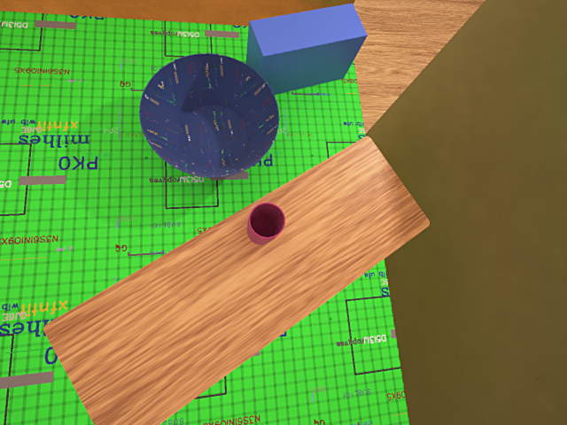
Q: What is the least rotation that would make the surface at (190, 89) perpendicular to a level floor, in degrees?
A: 34
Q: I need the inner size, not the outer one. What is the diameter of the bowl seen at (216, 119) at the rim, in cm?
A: 22.4
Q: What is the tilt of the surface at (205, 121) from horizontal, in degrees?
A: 0
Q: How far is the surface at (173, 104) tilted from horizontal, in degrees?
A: 55
